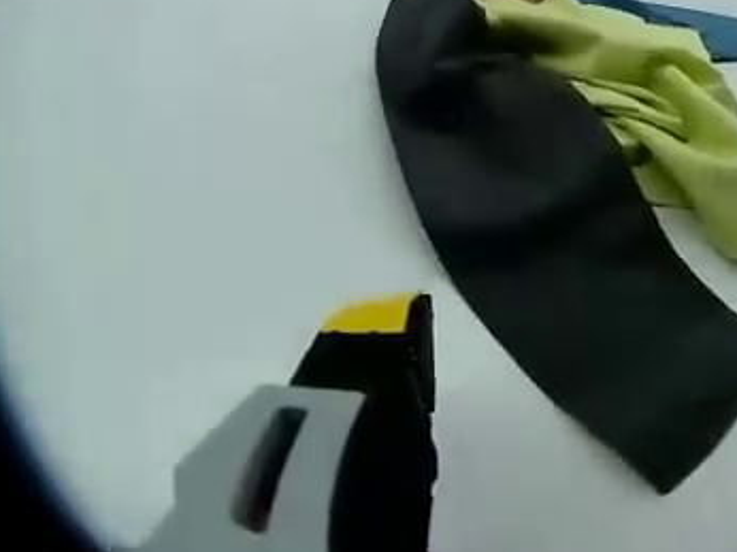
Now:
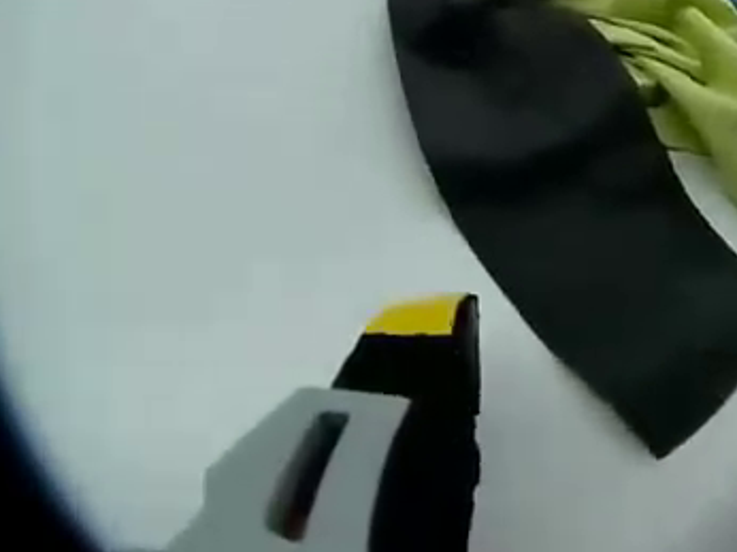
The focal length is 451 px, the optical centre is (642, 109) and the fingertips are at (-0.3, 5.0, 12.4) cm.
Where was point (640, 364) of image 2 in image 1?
[638, 414]
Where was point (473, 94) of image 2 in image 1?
[460, 159]
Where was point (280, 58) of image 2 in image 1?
[271, 118]
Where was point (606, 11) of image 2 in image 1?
[587, 72]
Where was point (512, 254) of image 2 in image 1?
[511, 314]
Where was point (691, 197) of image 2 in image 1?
[677, 250]
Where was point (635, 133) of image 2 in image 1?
[621, 194]
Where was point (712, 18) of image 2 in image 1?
[690, 75]
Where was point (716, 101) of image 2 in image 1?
[697, 158]
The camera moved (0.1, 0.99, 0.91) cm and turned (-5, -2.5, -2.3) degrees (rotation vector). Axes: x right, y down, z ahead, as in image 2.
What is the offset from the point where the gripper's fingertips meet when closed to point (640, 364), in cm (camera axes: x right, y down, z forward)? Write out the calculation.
Same point in image 1: (638, 414)
Lens distortion: too large to triangulate
Depth: about 13.5 cm
Right of the camera: about -0.1 cm
Down from the camera: about 8.7 cm
Offset = (right, down, depth) - fingertips = (-0.1, 8.7, 13.5) - (-0.3, 5.0, 12.4) = (0.2, 3.7, 1.1) cm
Between the fingers? no
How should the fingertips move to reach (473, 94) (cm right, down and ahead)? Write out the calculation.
Same point in image 1: (460, 159)
Lens distortion: too large to triangulate
Depth: about 19.2 cm
Right of the camera: about -7.6 cm
Down from the camera: about -0.7 cm
Offset = (right, down, depth) - fingertips = (-7.6, -0.7, 19.2) - (-0.3, 5.0, 12.4) = (-7.3, -5.7, 6.8) cm
Between the fingers? no
